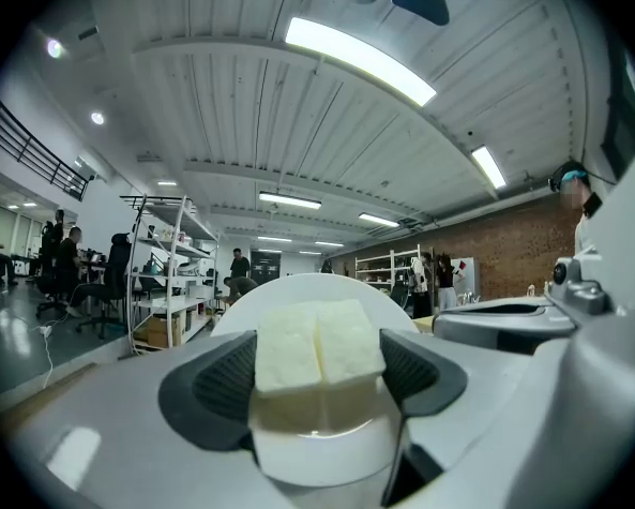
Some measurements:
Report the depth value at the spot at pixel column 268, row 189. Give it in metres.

Approx. 2.35m

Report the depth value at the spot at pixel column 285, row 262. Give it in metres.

Approx. 4.87m

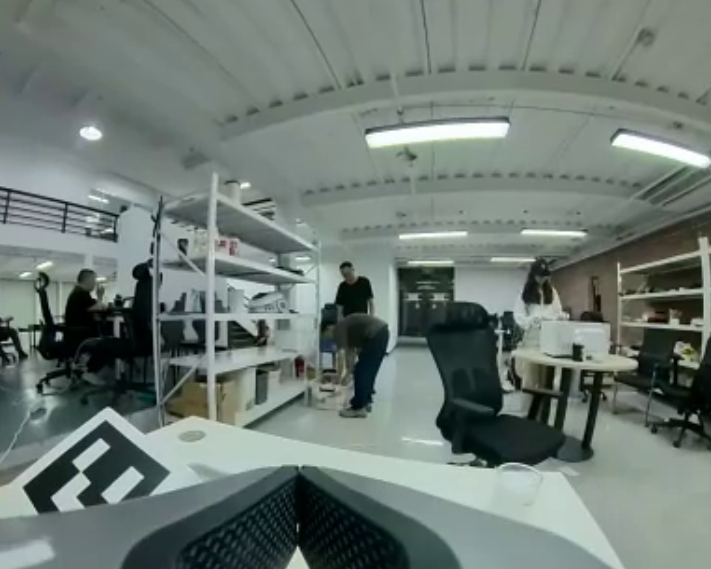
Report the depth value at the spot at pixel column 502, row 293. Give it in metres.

Approx. 4.03m

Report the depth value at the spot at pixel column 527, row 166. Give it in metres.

Approx. 2.48m

